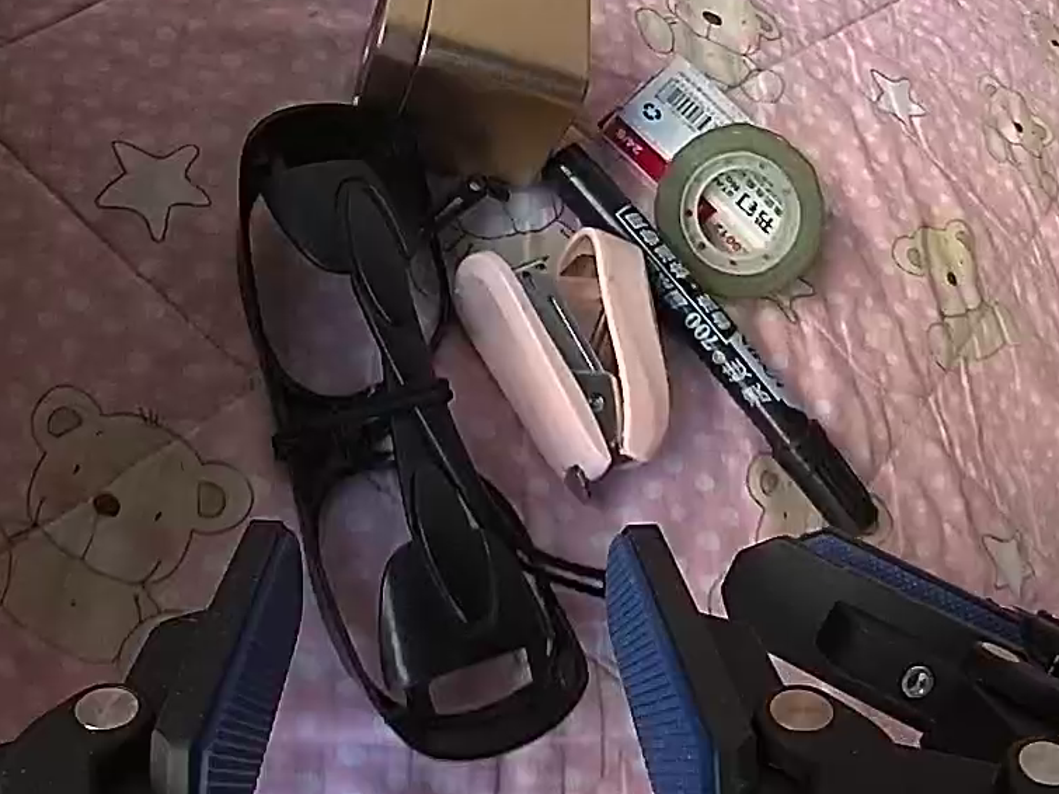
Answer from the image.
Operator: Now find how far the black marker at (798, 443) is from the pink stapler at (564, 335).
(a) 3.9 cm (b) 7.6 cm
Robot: b
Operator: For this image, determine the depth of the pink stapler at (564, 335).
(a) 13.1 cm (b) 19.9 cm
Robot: b
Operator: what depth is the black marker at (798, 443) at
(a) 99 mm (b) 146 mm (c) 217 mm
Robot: c
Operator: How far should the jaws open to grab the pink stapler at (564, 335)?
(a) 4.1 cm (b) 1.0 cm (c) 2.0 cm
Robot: a
